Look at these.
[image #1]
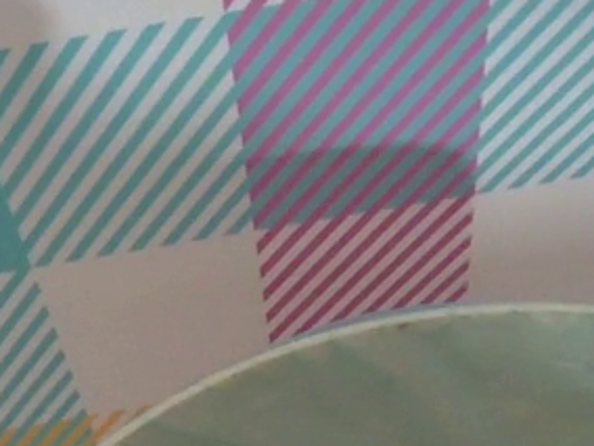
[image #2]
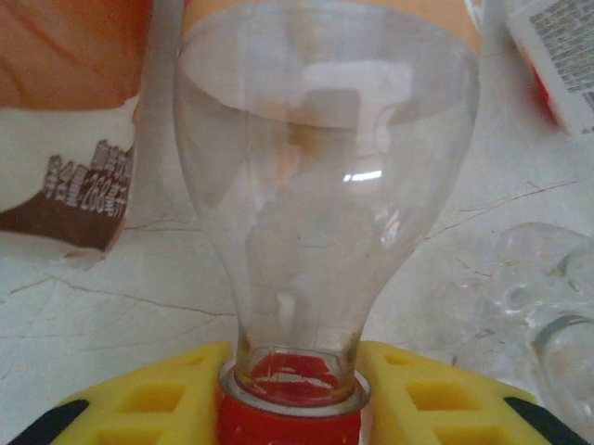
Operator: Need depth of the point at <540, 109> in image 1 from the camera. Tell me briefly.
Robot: 31.1 centimetres from the camera.
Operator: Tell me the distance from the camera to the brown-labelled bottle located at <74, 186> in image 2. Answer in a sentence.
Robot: Its depth is about 5.0 centimetres.
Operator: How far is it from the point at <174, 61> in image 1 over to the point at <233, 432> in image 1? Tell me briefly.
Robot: Roughly 13.4 centimetres.
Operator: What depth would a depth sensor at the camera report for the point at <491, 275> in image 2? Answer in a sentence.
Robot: The camera is 12.4 centimetres from the point at <491, 275> in image 2.
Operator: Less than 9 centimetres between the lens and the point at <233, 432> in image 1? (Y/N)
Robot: N.
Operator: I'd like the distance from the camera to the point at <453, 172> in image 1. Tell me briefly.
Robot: Depth: 32.0 centimetres.
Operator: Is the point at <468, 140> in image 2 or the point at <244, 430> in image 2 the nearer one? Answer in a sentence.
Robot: The point at <244, 430> in image 2 is nearer the lens.
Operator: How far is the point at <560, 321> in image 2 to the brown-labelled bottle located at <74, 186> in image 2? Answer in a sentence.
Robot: That's roughly 10.4 centimetres.
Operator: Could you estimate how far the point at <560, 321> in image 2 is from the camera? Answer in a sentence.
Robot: I'd estimate 8.5 centimetres.
